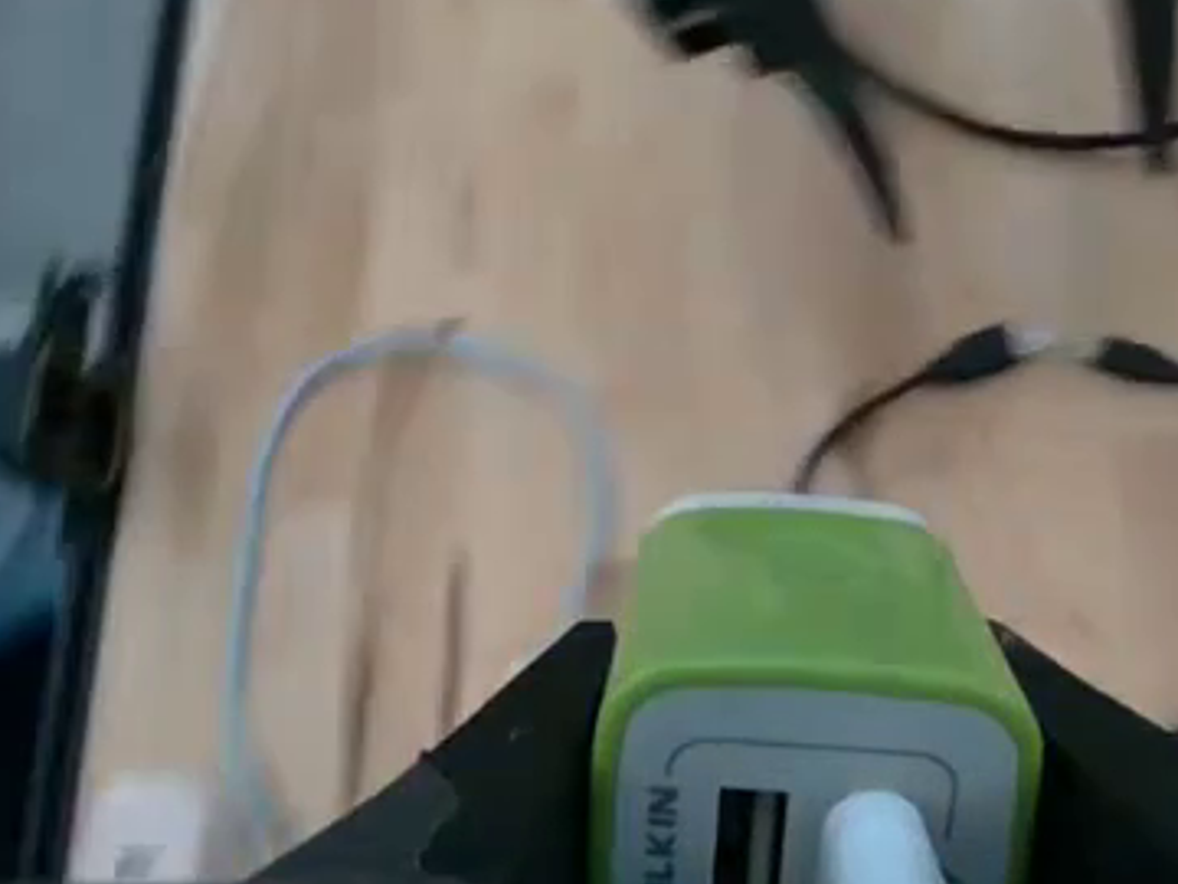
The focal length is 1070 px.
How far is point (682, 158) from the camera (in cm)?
41.4
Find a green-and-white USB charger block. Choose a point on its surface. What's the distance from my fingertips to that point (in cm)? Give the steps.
Where the fingertips would meet: at (787, 673), depth ≈ 10.9 cm
Green-and-white USB charger block: at (809, 643), depth ≈ 7.0 cm
Ahead = object depth - fingertip depth = 7.0 - 10.9 = -3.9 cm
Right of the fingertips ≈ -0.2 cm
Down from the fingertips ≈ -0.8 cm
Straight-line distance = √(ahead² + right² + down²) = √((-3.9)² + (-0.2)² + (-0.8)²) = 4.0 cm
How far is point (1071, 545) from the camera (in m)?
0.34
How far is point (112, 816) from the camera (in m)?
0.37
